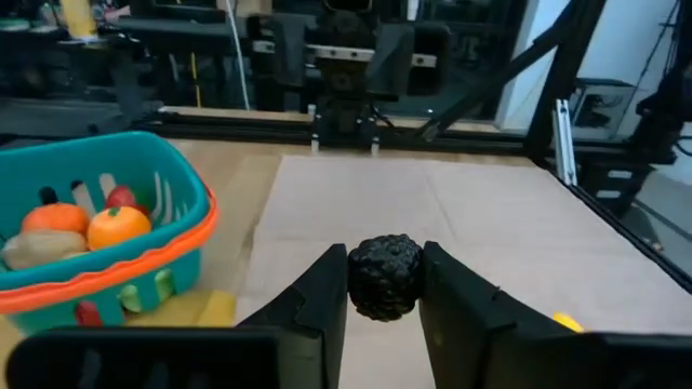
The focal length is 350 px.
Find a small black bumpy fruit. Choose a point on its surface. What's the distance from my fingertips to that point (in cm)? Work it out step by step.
Where the fingertips would meet: at (381, 259), depth ≈ 11.0 cm
Small black bumpy fruit: at (384, 277), depth ≈ 9.4 cm
Ahead = object depth − fingertip depth = 9.4 − 11.0 = -1.6 cm
Right of the fingertips ≈ -0.1 cm
Down from the fingertips ≈ 0.2 cm
Distance = √(ahead² + right² + down²) = √((-1.6)² + (-0.1)² + 0.2²) = 1.6 cm
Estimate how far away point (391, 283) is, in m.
0.09
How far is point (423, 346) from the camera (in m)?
0.29
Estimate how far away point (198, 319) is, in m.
0.29
